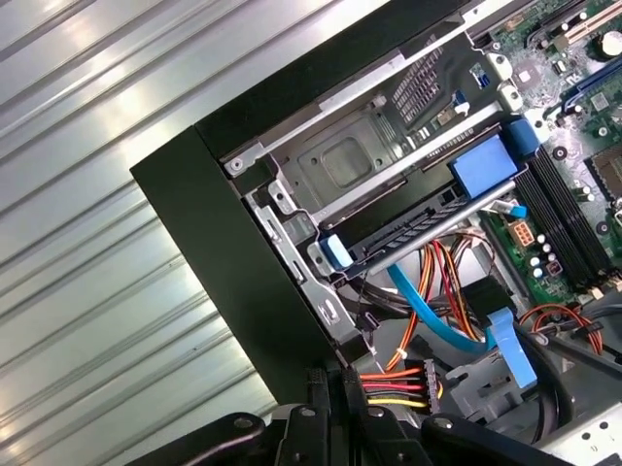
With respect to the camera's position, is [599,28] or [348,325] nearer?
[348,325]

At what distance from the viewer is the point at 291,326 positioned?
0.17 m

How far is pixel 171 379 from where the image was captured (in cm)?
35.3

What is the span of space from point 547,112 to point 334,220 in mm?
250

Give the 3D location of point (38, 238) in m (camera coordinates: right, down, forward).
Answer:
(-0.251, 0.000, 0.349)

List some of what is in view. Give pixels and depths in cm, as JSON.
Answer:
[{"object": "small black plastic connector", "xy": [431, 386], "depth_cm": 17.8}, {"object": "disk", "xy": [407, 233], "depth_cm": 19.6}]

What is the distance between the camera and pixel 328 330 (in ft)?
0.59

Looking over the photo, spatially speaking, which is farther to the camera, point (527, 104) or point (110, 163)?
point (110, 163)

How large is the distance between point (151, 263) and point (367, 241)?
0.779ft

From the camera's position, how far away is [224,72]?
1.123 ft

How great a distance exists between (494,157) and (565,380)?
0.18 metres

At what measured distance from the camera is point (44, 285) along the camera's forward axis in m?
0.35

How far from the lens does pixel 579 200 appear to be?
0.33 m

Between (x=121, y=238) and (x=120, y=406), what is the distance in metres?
0.16

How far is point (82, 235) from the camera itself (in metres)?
0.35

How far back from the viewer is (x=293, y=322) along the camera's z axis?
17.4 cm

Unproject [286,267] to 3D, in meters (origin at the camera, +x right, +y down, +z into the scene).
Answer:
(-0.011, 0.014, 0.178)

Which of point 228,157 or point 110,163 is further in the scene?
point 110,163
